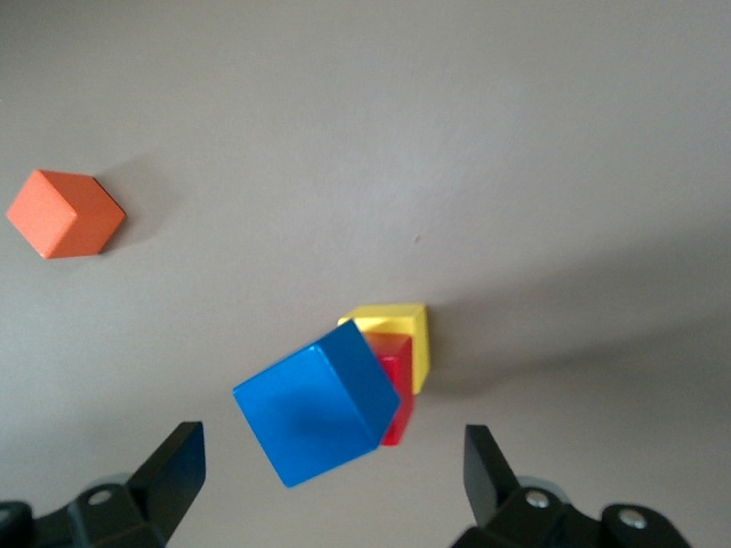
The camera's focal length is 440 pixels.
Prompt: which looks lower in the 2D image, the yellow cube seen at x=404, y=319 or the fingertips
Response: the fingertips

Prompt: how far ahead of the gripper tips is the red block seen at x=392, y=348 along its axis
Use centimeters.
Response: 6.7 centimeters

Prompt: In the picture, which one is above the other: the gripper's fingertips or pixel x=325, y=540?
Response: the gripper's fingertips

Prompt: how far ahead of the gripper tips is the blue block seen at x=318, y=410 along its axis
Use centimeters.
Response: 1.1 centimeters

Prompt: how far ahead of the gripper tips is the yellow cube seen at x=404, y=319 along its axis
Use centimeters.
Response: 10.8 centimeters

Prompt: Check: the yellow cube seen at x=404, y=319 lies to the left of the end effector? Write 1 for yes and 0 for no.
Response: 0

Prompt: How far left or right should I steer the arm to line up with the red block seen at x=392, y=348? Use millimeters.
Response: 24 millimeters to the right

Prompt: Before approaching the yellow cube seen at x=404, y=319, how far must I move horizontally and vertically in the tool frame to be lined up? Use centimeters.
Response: 3.4 centimeters to the right / 2.1 centimeters up

